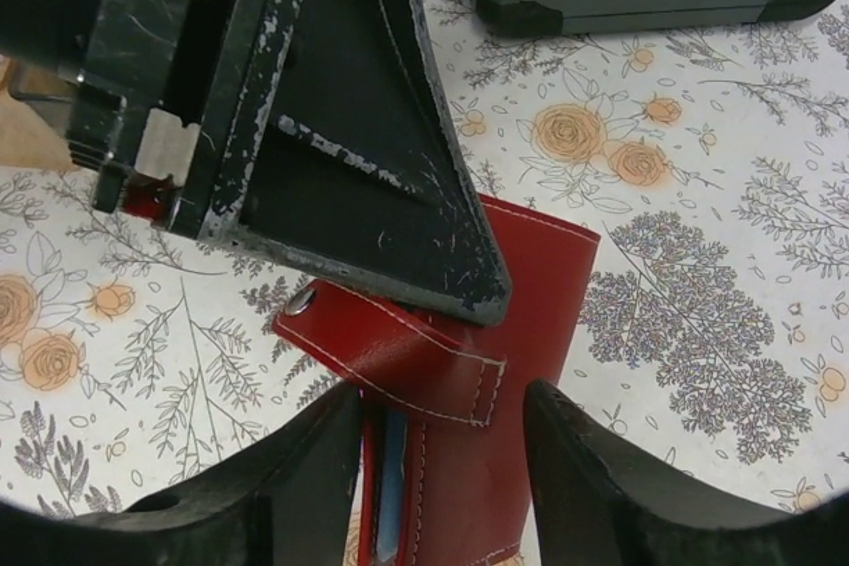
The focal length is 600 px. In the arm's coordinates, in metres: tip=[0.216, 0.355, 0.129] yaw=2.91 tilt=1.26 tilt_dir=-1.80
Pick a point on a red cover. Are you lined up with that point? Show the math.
Red cover: at (440, 368)
Where the gripper would land if lowered straight down: (440, 392)
Error right in the image ≈ 0.000 m
Error up in the image ≈ 0.004 m
Image right, in the arm's axes = (cos(yaw), sin(yaw)) = (cos(2.91), sin(2.91)) = (-0.973, 0.230)
Image up, in the arm's axes = (-sin(yaw), cos(yaw)) = (-0.230, -0.973)
Move = error right × image right + error up × image up = 0.000 × (-0.973, 0.230) + 0.004 × (-0.230, -0.973) = (-0.001, -0.004) m
Goal = tip + move = (0.216, 0.355) + (-0.001, -0.004) = (0.215, 0.351) m
Length of the move = √((-0.001)² + (-0.004)²) = 0.004 m
Lined up (within 0.02 m)? 0.004 < 0.02, so yes
